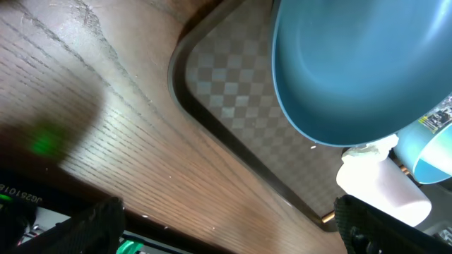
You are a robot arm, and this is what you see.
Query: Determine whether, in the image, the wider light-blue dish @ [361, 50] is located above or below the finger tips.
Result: Above.
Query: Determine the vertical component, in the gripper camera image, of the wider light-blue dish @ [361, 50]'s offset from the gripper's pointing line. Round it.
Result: 4 cm up.
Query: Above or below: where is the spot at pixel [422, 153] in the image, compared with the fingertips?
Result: Above.
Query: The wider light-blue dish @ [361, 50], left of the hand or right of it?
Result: Right.
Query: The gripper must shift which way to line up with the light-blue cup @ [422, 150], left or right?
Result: Right.
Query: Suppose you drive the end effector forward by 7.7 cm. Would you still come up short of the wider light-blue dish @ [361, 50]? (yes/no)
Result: Yes.
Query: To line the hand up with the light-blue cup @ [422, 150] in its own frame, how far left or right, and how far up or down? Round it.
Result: 22 cm right; 6 cm down.
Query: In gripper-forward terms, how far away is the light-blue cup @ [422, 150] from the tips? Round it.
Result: Approximately 15 cm.
